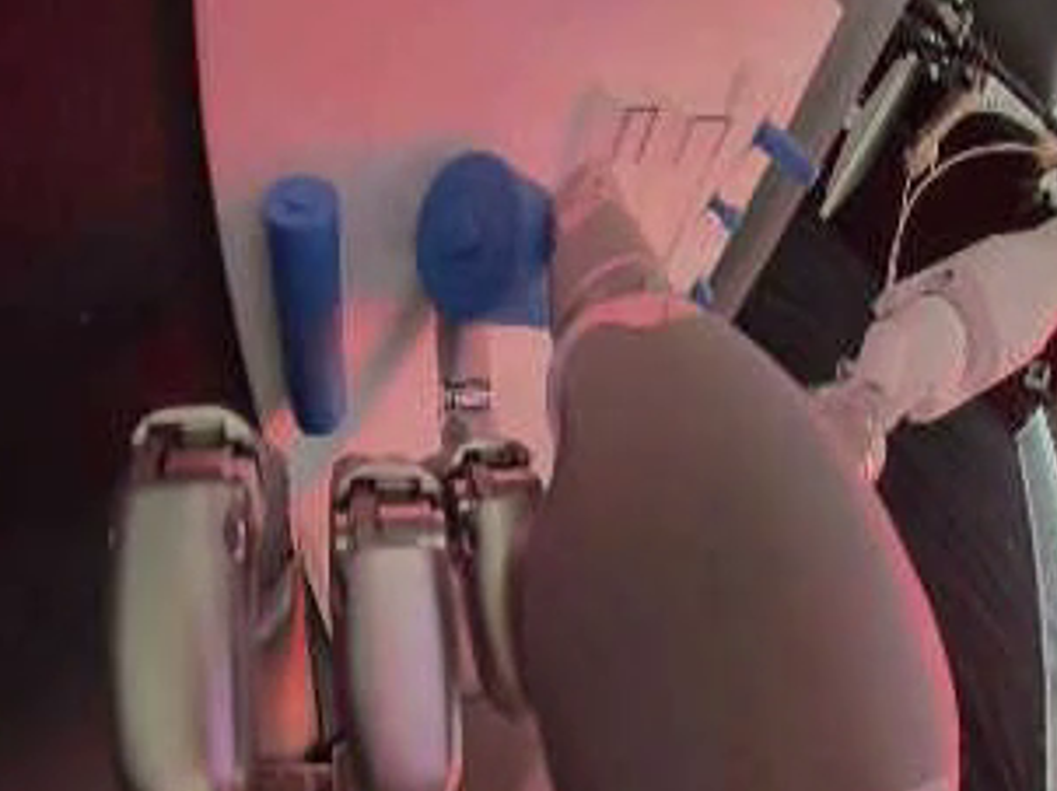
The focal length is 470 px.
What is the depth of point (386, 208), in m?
0.10
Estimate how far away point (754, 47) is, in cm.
19.9
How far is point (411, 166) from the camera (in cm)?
10.1
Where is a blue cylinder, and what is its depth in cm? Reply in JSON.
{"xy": [302, 295], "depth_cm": 7.7}
